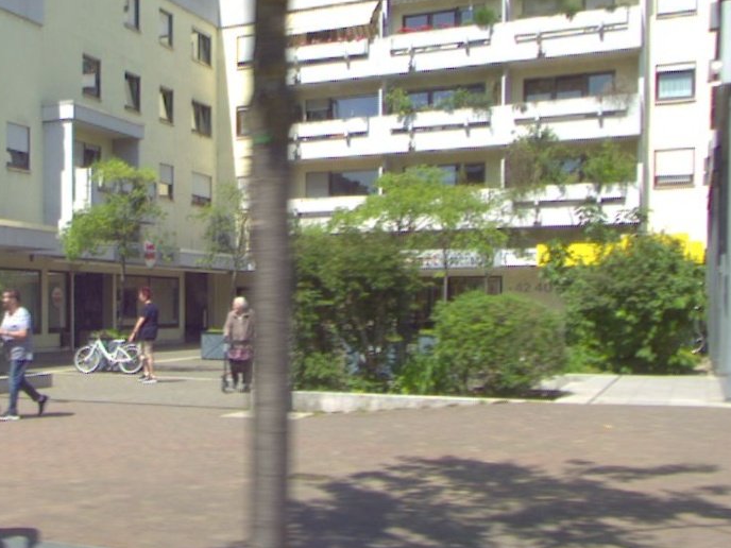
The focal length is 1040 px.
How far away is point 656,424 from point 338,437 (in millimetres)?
3195

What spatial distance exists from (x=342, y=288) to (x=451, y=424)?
2.65m

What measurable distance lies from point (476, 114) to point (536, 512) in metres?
31.4

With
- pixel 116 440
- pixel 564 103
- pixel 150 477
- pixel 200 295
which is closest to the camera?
pixel 150 477

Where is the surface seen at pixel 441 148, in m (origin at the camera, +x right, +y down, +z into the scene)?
(2.43, -4.19, 38.30)

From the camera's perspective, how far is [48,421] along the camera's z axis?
11843 millimetres

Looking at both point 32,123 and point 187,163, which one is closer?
point 32,123

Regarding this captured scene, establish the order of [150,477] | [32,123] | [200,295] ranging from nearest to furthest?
1. [150,477]
2. [32,123]
3. [200,295]

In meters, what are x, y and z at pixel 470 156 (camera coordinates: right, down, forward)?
(3.49, -4.00, 39.62)

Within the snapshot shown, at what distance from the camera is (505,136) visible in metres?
37.7

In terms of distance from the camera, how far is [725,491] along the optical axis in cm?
812

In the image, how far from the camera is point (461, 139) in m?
38.1

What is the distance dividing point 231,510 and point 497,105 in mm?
32981

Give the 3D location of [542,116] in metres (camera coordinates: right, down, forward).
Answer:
(5.54, -4.99, 37.28)

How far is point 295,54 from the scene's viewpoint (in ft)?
12.0

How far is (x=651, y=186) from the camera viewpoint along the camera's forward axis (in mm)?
38023

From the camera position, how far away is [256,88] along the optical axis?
145 inches

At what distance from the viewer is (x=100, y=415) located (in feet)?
42.0

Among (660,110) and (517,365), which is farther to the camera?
(660,110)

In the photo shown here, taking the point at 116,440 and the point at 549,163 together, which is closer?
the point at 116,440

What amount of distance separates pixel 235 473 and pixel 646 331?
38.0ft

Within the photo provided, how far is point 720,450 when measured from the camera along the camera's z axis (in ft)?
32.6

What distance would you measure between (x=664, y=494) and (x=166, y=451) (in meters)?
4.17
